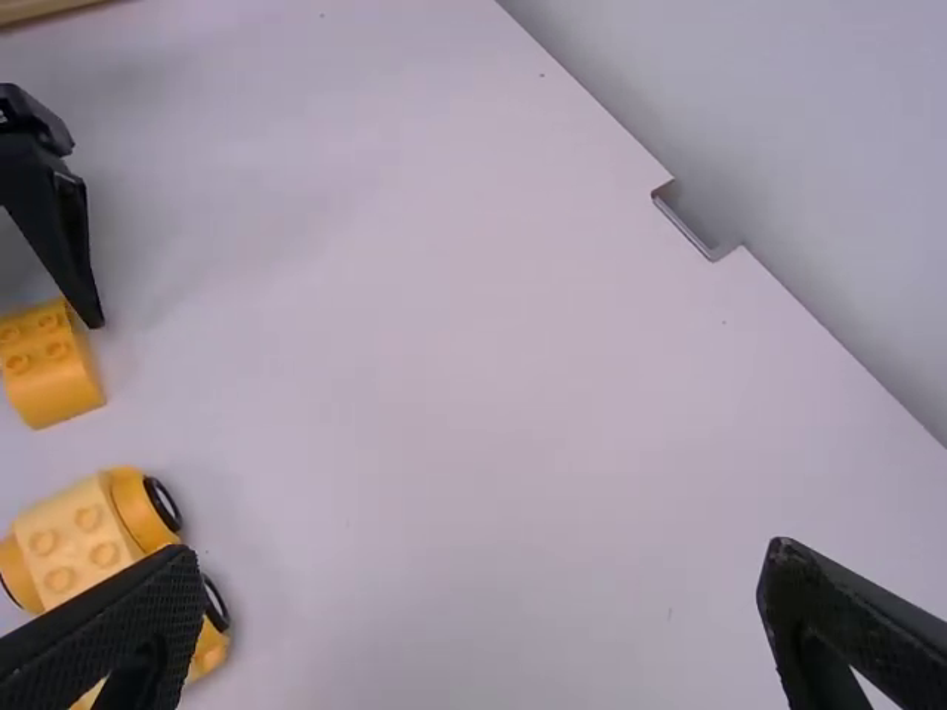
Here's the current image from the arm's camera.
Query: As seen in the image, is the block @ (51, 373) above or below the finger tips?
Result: The block @ (51, 373) appears above the finger tips in the image.
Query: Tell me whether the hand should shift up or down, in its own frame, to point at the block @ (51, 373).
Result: The gripper should go down.
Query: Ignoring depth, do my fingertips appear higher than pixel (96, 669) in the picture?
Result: Yes.
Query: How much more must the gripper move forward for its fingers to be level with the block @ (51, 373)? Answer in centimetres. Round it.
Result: Roughly 16 centimetres.
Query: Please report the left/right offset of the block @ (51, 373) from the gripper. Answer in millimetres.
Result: Around 196 millimetres to the left.
